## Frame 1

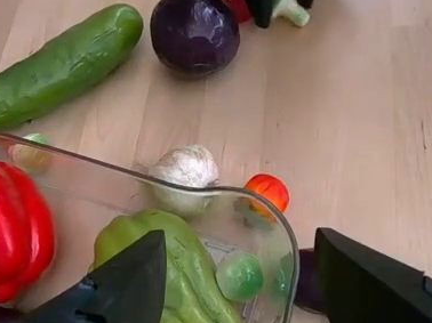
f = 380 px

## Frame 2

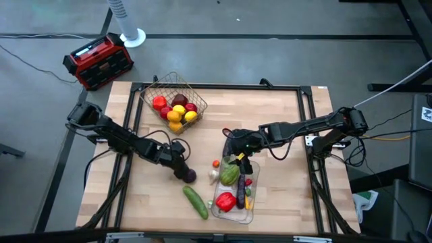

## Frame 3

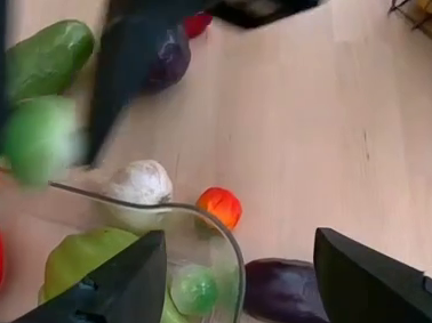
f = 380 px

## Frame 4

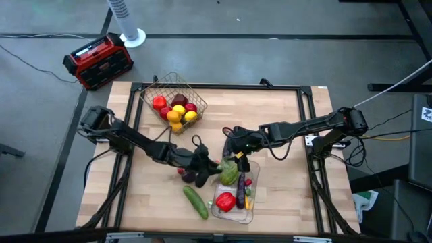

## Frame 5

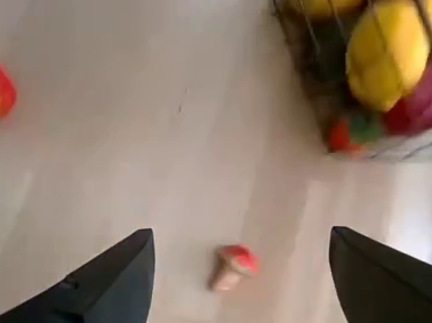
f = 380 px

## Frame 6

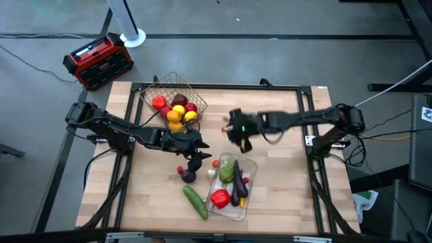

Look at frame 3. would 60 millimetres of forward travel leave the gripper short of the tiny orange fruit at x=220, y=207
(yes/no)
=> Yes
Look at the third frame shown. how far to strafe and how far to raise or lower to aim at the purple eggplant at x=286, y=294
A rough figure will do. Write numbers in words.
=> Thirty-seven millimetres right, seventy-seven millimetres down
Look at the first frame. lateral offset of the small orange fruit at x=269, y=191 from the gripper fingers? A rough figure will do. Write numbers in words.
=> Thirty-two millimetres right
